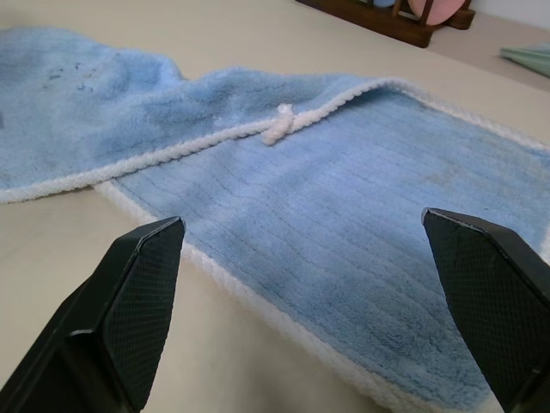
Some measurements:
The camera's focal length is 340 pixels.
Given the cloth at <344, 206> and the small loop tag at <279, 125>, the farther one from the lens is the small loop tag.
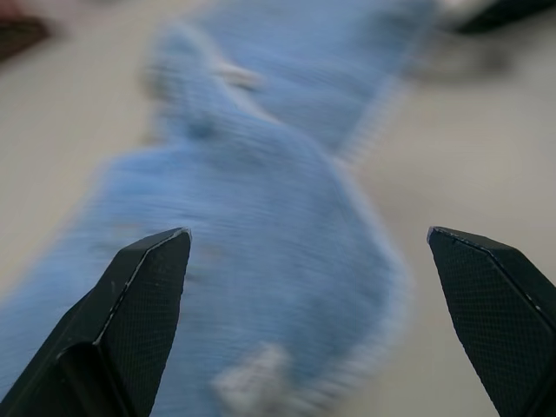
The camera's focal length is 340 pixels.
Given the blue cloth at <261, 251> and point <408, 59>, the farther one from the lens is point <408, 59>.
